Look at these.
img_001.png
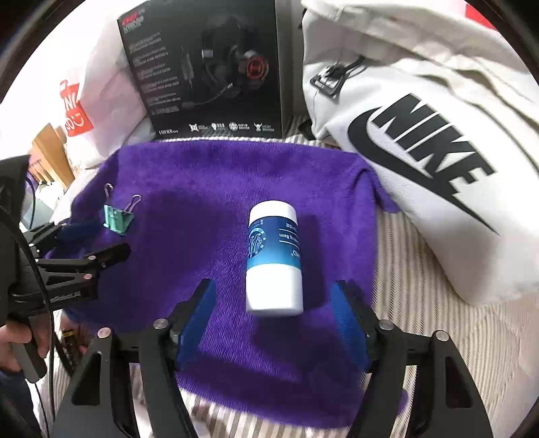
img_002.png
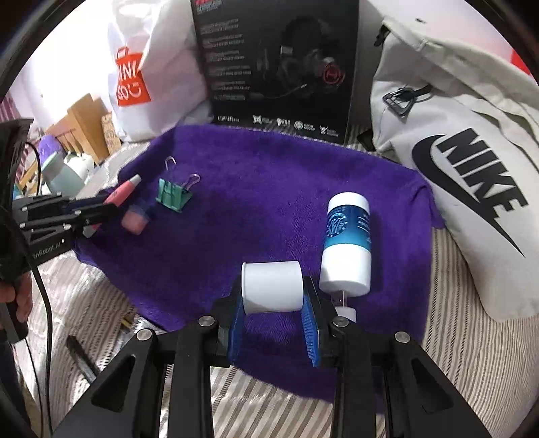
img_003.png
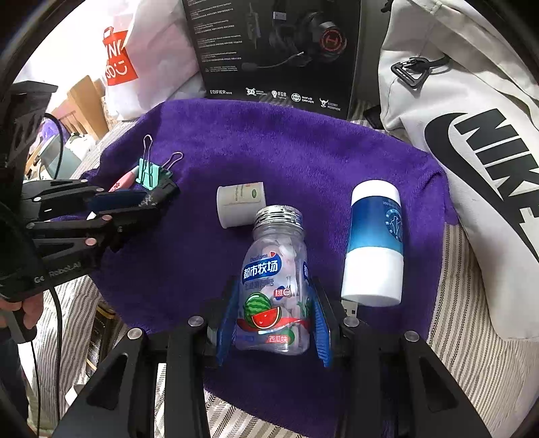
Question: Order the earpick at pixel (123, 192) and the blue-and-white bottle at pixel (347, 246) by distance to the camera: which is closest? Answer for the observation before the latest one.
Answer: The blue-and-white bottle.

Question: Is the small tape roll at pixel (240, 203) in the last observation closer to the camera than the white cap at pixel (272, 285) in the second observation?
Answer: No.

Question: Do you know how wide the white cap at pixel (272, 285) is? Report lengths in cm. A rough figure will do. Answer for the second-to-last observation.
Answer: 3 cm.

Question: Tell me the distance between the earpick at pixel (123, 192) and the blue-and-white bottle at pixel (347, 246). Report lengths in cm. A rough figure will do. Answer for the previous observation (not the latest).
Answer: 22 cm.

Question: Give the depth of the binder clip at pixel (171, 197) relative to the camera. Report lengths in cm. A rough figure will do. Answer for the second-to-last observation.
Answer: 20 cm.

